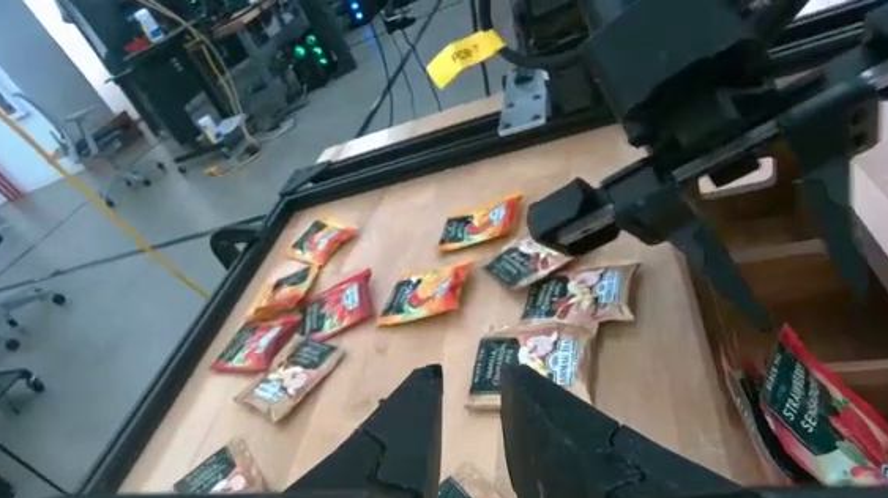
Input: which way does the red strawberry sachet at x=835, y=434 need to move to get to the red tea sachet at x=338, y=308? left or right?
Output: left
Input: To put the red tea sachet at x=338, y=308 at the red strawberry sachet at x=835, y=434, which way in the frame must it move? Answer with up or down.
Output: down
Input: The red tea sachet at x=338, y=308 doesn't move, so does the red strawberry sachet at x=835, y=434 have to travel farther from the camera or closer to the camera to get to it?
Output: farther
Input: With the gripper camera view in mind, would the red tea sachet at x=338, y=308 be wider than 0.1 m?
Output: no
